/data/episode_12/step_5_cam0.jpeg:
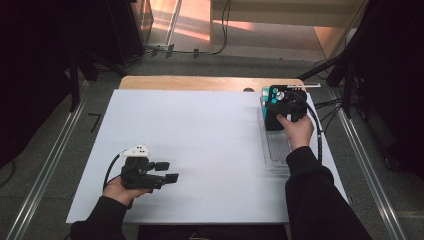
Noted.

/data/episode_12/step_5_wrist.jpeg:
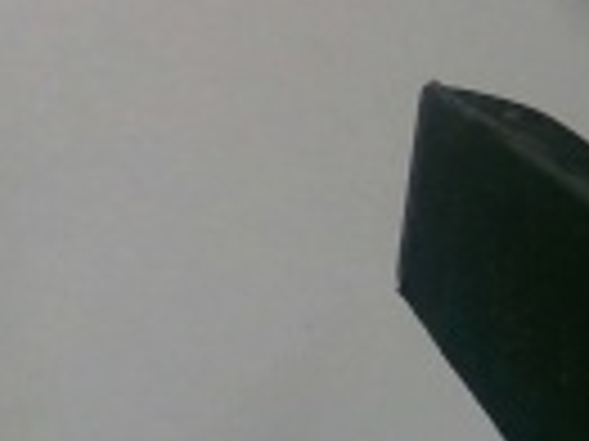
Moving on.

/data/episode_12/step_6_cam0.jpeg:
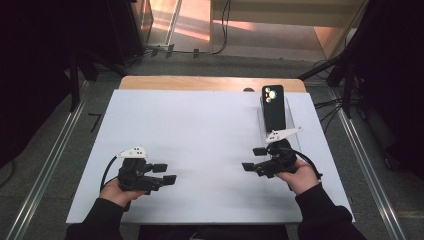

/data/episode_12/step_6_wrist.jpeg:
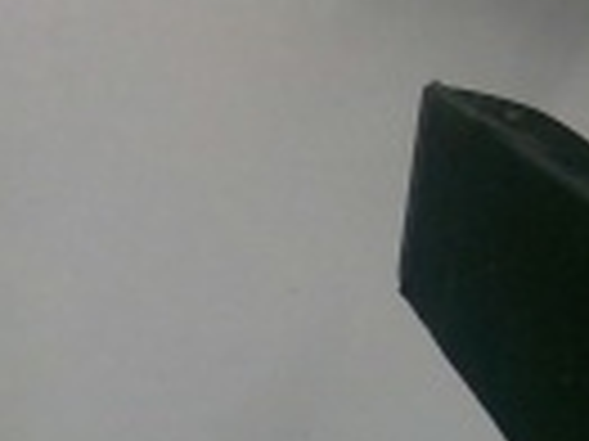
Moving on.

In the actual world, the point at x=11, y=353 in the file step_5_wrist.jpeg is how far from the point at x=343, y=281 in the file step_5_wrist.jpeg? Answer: Around 0.082 m.
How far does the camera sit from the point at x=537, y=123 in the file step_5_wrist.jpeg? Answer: Around 0.101 m.
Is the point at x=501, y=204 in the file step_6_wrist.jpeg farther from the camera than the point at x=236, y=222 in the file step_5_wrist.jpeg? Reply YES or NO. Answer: NO.
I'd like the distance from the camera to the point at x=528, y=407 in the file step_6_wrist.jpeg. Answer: Around 0.096 m.
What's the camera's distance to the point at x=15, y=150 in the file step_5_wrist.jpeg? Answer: Around 0.185 m.
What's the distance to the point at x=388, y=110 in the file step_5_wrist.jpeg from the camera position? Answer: Around 0.259 m.
